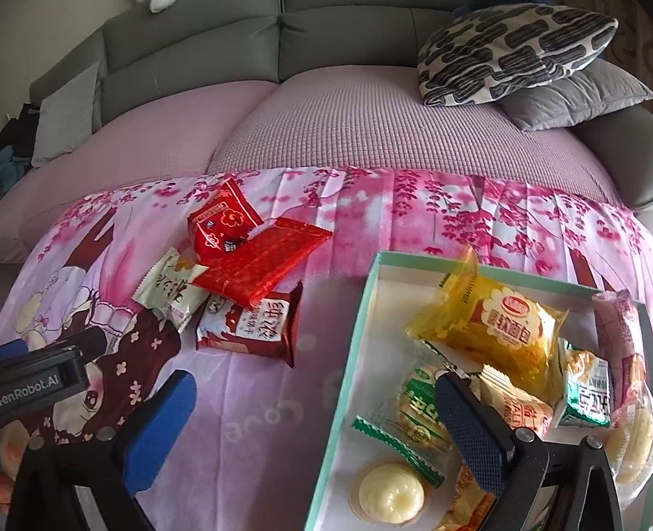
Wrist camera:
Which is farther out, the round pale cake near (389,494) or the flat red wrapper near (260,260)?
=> the flat red wrapper
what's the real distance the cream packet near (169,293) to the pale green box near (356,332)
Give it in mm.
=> about 152 mm
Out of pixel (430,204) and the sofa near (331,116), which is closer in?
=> pixel (430,204)
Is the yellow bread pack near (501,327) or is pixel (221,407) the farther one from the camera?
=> pixel (221,407)
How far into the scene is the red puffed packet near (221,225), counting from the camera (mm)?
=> about 227 mm
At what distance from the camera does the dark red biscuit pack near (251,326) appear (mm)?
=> about 181 mm
